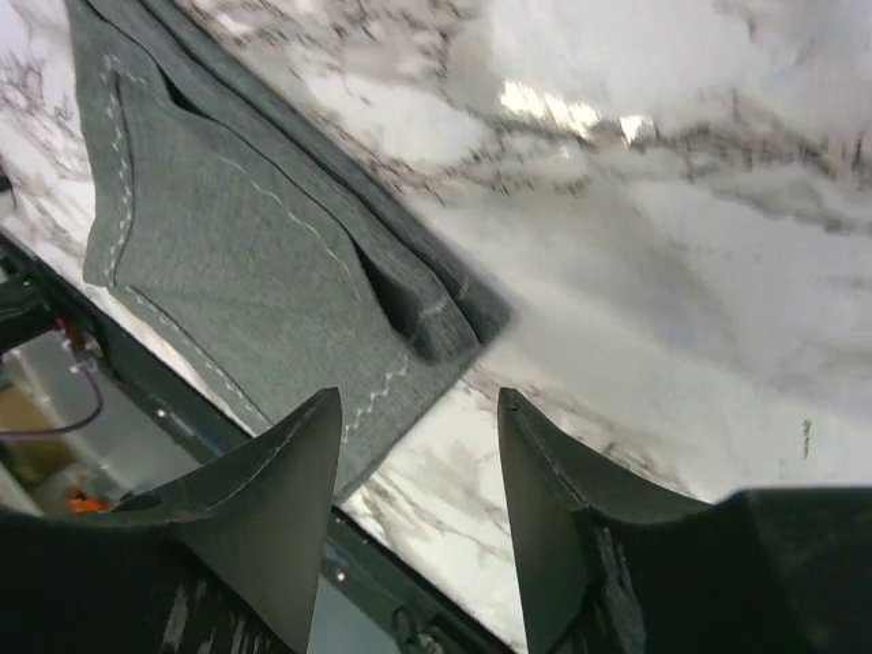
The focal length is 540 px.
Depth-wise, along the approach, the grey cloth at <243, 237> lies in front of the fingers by 0.125 m.
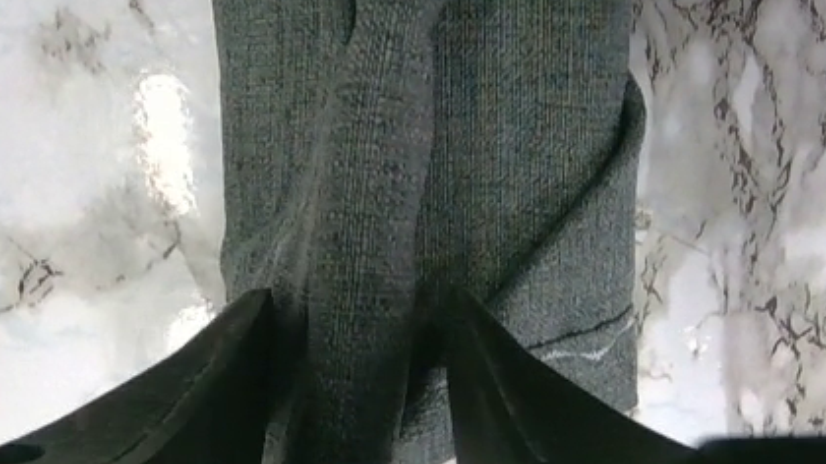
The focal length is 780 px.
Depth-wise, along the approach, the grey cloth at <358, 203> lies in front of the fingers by 0.009 m.
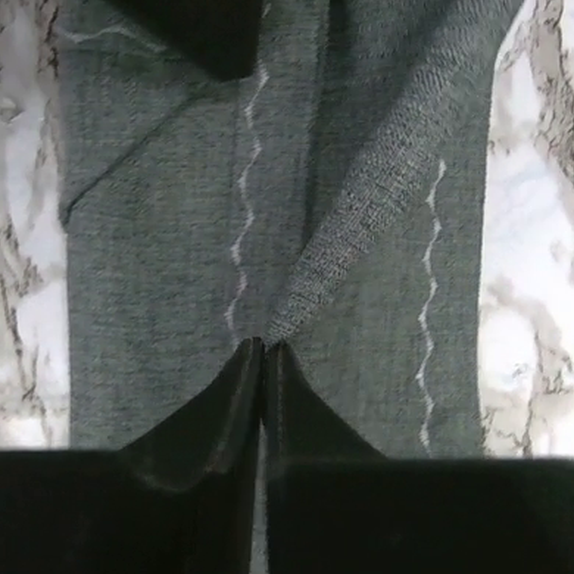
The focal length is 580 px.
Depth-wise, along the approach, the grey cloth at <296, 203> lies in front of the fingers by 0.061 m.
